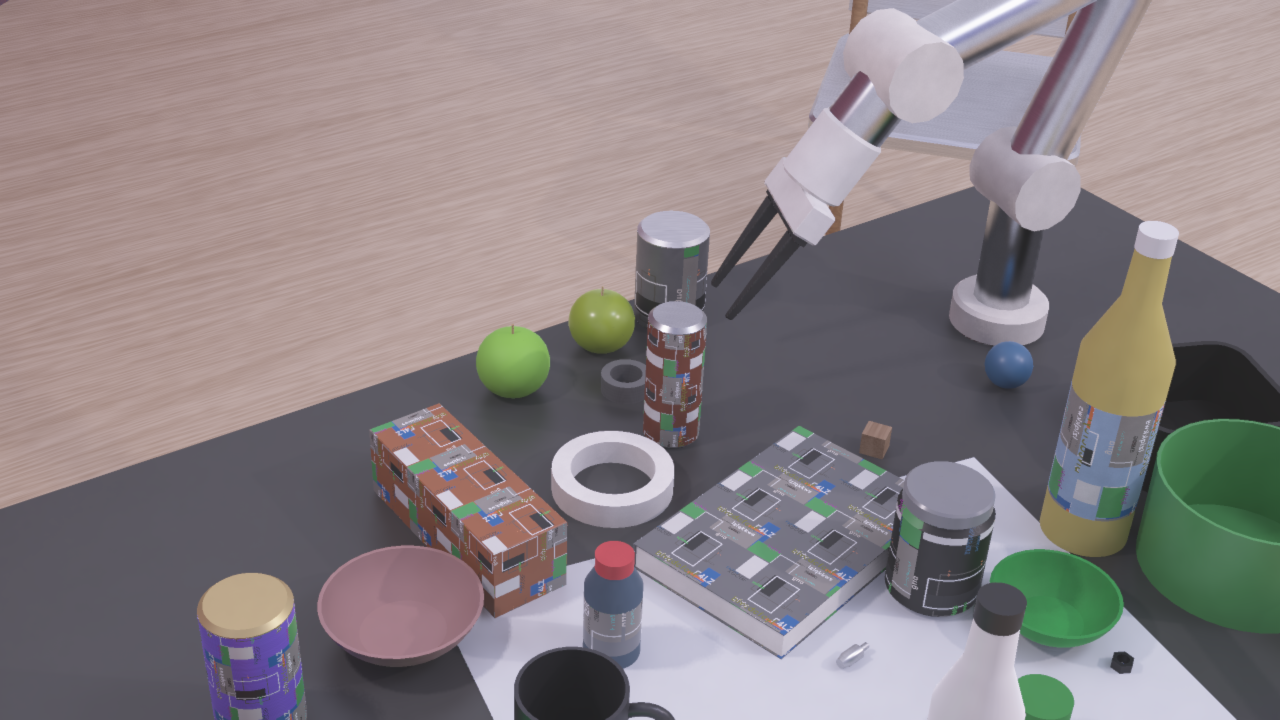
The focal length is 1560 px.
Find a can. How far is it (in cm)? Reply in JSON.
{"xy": [252, 649], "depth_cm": 107.2}
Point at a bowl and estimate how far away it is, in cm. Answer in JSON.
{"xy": [1061, 596], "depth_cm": 129.5}
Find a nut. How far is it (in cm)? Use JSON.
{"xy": [1125, 663], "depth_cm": 122.8}
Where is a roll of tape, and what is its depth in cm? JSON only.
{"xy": [621, 388], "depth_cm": 150.2}
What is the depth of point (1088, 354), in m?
1.264
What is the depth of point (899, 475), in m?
1.433
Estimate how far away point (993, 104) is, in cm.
263.2
